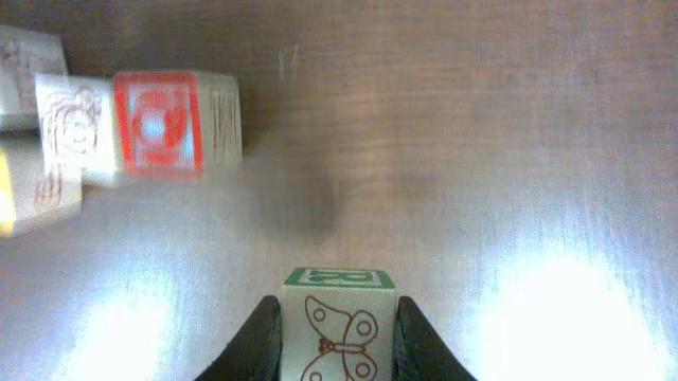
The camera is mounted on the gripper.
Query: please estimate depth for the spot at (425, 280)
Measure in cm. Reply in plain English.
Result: The camera is 14.3 centimeters from the spot at (425, 280).
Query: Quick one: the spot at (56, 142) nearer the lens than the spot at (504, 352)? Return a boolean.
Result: True
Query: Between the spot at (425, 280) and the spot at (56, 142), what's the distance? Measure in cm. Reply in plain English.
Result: Somewhere around 14.9 centimeters.
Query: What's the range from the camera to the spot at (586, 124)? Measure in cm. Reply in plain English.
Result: 12.0 centimeters.
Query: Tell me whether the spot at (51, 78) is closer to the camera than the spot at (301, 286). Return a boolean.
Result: False
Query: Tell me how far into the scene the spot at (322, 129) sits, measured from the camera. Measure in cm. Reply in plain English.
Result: Close to 13.5 centimeters.
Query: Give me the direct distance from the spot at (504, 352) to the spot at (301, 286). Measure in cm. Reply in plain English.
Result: My estimate is 11.1 centimeters.
